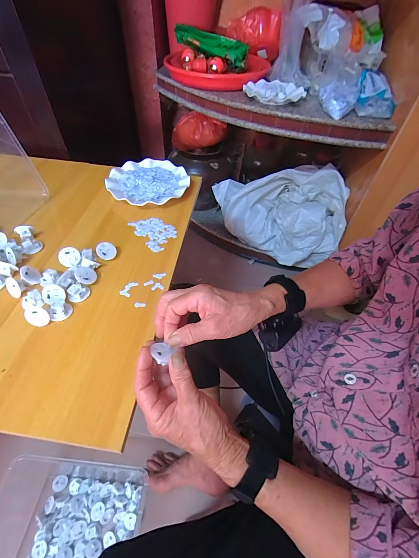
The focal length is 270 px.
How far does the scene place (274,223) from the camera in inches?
40.75

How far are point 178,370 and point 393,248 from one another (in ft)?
1.00

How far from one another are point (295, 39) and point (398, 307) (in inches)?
33.93

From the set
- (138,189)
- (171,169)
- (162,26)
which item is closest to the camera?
(138,189)

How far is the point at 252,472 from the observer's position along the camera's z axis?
0.930 ft

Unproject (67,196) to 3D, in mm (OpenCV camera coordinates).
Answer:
(-328, -191, 620)

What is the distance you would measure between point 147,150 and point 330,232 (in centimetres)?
86.7

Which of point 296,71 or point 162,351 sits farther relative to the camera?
point 296,71

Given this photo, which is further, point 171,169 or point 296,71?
point 296,71

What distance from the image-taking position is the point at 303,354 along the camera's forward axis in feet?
1.50

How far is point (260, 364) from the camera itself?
56.0cm

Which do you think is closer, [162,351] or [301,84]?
[162,351]

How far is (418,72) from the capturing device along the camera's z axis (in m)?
0.72

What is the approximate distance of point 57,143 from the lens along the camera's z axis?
2.410 feet

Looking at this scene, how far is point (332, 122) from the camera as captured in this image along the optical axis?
28.85 inches

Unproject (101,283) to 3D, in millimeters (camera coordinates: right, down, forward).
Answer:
(-178, 7, 446)

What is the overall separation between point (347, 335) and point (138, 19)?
3.788 ft

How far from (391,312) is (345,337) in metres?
0.06

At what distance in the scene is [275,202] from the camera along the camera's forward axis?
1.09 meters

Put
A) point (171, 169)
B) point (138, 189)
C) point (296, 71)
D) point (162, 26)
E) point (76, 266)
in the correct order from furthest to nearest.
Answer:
point (162, 26)
point (296, 71)
point (171, 169)
point (138, 189)
point (76, 266)

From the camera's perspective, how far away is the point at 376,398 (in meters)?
0.29

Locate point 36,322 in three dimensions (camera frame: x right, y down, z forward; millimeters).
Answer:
(-249, 62, 386)

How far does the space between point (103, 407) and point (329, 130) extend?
844 millimetres
